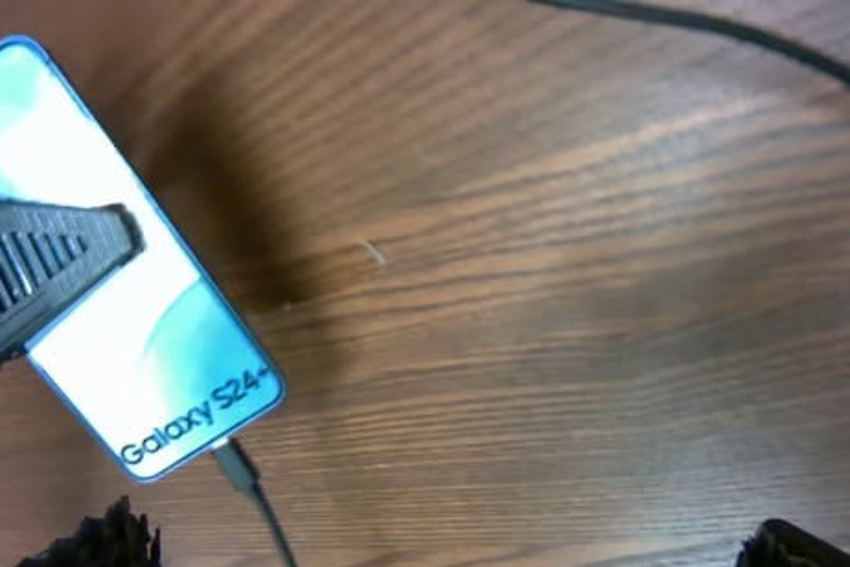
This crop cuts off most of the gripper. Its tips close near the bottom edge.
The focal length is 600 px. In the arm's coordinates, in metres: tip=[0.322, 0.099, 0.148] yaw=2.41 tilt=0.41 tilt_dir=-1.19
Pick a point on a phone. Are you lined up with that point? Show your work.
Phone: at (149, 358)
Where the gripper would land: (608, 325)
Gap right in the image ~ -0.164 m
Gap up in the image ~ -0.012 m
Image right, in the arm's axes = (cos(yaw), sin(yaw)) = (cos(2.41), sin(2.41)) = (-0.744, 0.668)
Image up, in the arm's axes = (-sin(yaw), cos(yaw)) = (-0.668, -0.744)
Move = gap right * image right + gap up * image up = -0.164 * (-0.744, 0.668) + (-0.012) * (-0.668, -0.744) = (0.130, -0.101) m
Target = tip + move = (0.322, 0.099) + (0.130, -0.101) = (0.452, -0.002) m
Length of the move = sqrt(0.130**2 + (-0.101)**2) = 0.165 m
Lined up (within 0.02 m)? 0.165 >= 0.02, so no
